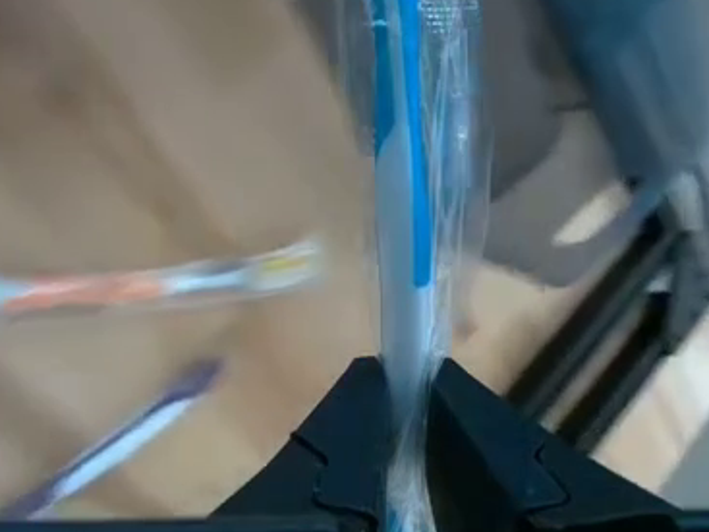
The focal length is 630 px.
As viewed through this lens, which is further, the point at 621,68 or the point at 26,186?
the point at 621,68

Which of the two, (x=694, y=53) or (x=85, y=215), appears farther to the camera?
(x=694, y=53)

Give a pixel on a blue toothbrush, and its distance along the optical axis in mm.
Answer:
[406, 134], 85 mm

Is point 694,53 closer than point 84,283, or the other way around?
point 84,283

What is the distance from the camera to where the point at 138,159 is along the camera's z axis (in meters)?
0.249

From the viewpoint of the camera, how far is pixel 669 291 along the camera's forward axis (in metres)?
0.403

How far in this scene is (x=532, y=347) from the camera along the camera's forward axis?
37.4 centimetres

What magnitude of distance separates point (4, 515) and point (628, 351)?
354 millimetres

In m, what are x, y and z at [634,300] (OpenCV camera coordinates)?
(0.176, 0.022, 0.393)

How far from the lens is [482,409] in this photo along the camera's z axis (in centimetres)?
8.3

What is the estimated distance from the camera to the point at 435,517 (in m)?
0.091

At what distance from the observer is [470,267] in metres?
0.343

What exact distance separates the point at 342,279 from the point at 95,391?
11.9 cm

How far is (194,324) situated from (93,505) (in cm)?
8.5

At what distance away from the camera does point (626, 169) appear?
1.233ft

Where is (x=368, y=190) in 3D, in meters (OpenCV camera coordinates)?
(0.006, -0.036, 0.305)

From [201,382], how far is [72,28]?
0.148 m

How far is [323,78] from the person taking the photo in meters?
0.285
